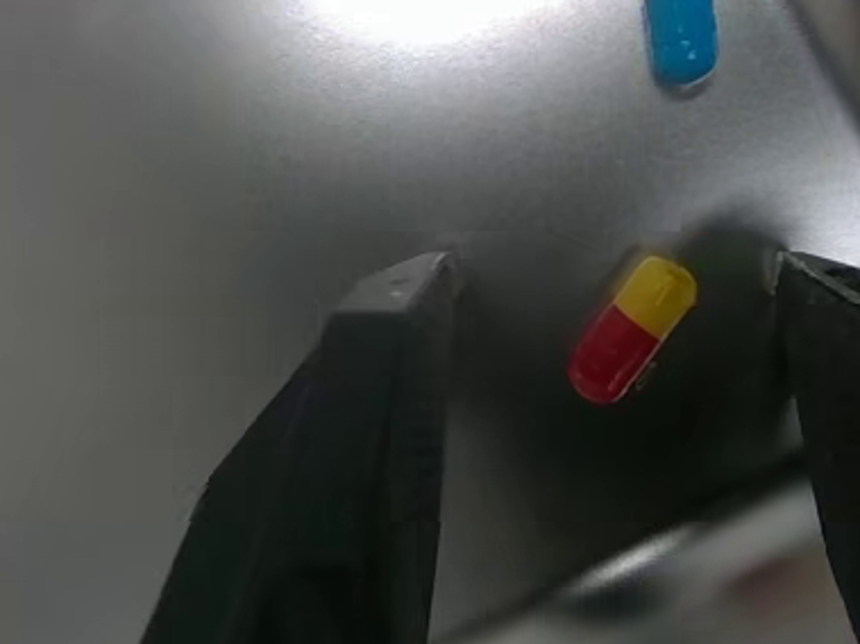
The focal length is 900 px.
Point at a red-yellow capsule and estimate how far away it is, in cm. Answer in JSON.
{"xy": [654, 298], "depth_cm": 10.0}
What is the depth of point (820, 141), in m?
0.104
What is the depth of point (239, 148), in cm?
11.2
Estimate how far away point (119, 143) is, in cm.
11.3
